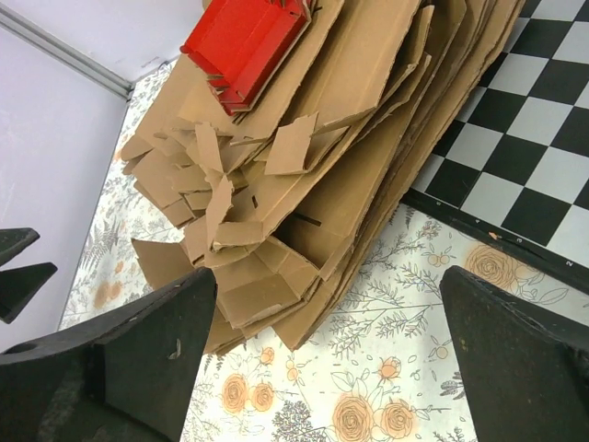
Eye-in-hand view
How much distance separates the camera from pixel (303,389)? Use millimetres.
~373 mm

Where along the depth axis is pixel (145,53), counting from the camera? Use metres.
~0.873 m

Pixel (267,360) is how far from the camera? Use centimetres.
~41.1 cm

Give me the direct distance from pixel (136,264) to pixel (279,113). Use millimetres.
~359 mm

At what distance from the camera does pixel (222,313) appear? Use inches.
~14.6 in

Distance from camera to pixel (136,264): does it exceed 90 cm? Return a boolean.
False

